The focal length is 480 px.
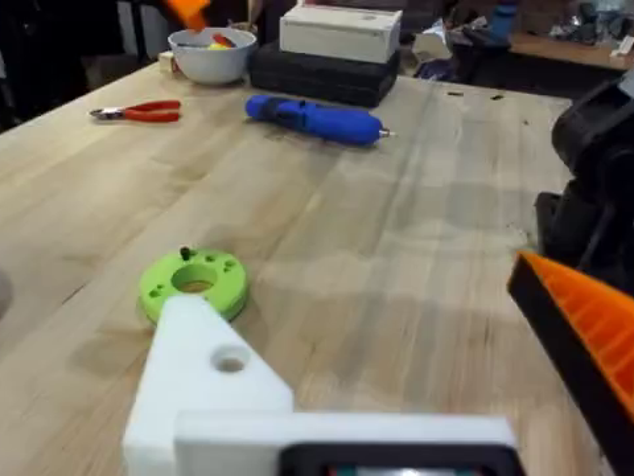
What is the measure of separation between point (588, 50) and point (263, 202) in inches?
63.92

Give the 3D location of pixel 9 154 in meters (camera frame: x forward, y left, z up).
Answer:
(0.603, 0.398, 0.109)

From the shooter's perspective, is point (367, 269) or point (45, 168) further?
point (45, 168)

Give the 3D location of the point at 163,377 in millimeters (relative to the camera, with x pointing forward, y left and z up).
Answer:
(124, 40, -37)

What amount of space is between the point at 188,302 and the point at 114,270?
1.031 feet

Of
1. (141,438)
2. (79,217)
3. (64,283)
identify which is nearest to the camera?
(141,438)

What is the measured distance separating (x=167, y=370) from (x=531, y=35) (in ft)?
6.678

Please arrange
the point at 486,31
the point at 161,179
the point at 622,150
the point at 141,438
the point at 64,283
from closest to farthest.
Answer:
the point at 141,438
the point at 622,150
the point at 64,283
the point at 161,179
the point at 486,31

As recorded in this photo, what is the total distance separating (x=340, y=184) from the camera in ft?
1.912

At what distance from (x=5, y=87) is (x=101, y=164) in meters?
2.551

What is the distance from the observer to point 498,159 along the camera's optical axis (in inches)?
25.98

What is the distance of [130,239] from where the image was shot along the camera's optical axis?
0.468m

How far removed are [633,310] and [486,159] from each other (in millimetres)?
516

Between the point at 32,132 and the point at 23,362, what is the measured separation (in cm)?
43.9

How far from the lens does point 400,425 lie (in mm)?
105

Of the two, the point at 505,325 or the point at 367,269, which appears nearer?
the point at 505,325

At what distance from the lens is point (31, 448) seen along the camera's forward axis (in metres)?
0.288

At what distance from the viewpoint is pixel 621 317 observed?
0.559ft

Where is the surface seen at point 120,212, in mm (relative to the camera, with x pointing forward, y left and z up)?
(509, 212, 28)

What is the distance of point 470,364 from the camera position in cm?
37.0

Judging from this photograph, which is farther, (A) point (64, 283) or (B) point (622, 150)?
(A) point (64, 283)

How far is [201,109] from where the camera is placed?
75.8cm

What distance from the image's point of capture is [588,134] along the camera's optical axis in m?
0.383
